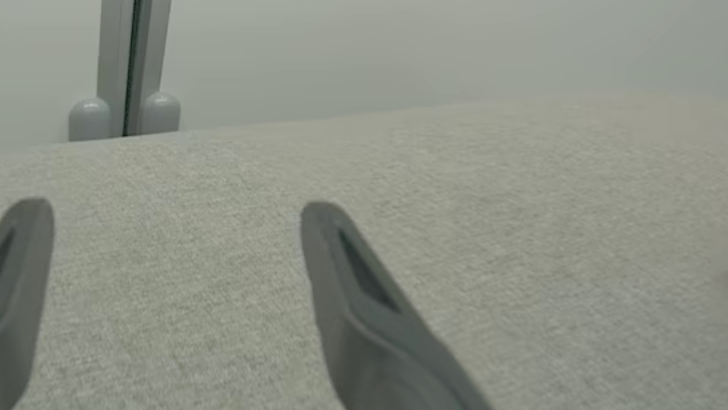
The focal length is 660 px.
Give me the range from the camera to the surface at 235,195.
It's 0.275 m away.
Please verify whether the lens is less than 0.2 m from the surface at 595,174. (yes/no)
No
